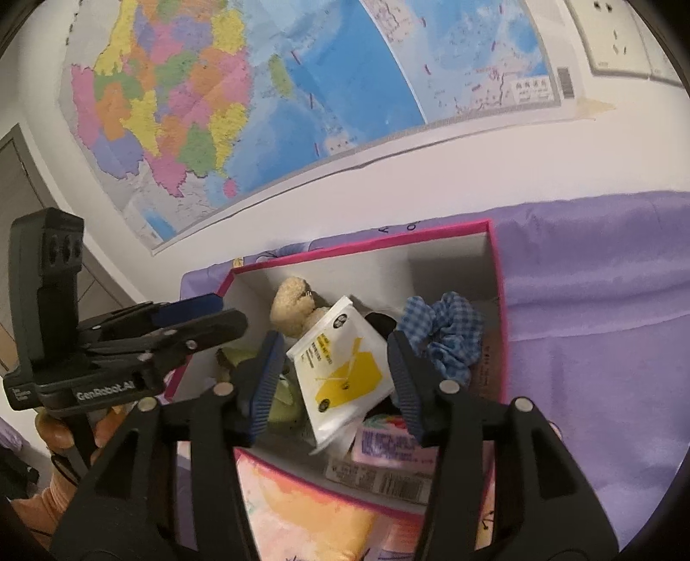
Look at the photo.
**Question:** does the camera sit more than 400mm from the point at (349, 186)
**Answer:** no

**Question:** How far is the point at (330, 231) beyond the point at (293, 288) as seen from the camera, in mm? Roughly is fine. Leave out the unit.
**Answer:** 71

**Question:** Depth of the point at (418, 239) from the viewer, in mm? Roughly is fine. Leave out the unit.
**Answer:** 186

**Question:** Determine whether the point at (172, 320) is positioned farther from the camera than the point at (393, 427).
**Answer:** yes

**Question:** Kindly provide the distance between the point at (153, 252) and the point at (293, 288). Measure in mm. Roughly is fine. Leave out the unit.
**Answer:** 631

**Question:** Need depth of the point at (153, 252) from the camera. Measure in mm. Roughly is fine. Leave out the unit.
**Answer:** 652

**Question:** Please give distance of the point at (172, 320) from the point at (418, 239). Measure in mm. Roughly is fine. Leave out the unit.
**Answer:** 194

